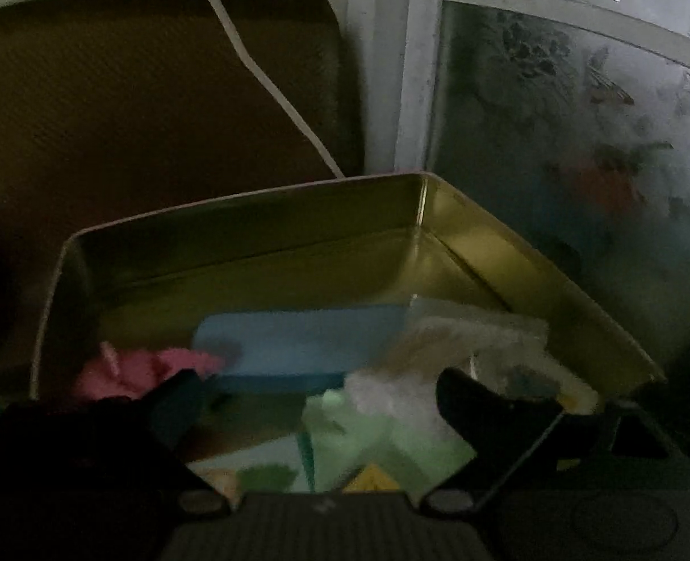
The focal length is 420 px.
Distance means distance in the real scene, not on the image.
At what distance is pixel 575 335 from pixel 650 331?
15.1 cm

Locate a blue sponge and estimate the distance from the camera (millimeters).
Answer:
(297, 346), 232 millimeters

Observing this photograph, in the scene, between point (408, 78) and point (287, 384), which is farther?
point (408, 78)

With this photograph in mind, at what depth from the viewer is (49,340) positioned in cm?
18.6

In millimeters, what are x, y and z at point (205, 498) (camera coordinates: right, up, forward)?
(-23, -37, 62)

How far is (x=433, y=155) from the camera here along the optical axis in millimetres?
450

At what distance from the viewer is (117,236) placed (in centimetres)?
27.3

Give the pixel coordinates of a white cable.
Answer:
(242, 52)

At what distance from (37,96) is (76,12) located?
0.231ft

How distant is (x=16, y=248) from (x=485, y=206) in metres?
0.44

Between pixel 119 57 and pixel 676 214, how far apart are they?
451 mm

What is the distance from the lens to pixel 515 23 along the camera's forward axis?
308mm

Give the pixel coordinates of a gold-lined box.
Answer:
[258,227]

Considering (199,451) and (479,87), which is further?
(479,87)

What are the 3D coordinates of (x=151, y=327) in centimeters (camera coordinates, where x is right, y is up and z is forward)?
(-13.5, -3.4, 27.3)

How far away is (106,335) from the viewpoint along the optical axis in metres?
0.26

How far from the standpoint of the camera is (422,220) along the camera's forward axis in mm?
379

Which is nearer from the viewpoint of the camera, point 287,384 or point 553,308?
point 287,384

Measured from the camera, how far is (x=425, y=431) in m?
0.17

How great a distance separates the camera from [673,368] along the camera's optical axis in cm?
29.3
